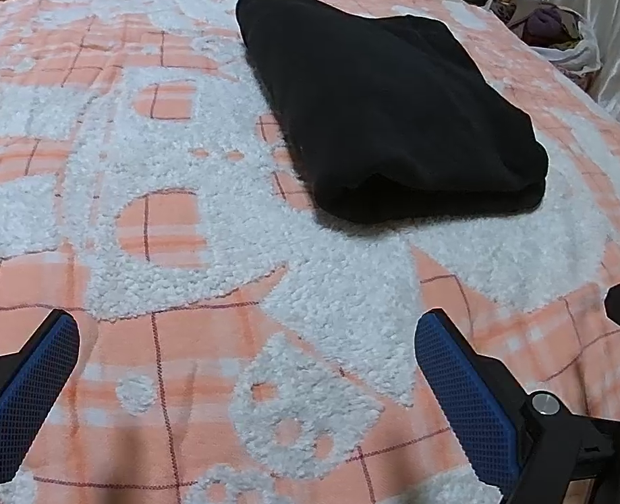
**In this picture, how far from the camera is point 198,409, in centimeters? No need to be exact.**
Close to 15 cm.

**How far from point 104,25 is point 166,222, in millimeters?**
About 284 mm.

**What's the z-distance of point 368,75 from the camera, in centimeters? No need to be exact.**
About 24 cm.

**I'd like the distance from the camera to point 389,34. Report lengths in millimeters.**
Roughly 303 mm from the viewpoint.

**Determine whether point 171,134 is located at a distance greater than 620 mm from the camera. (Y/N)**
N

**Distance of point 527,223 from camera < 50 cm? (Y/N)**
Y

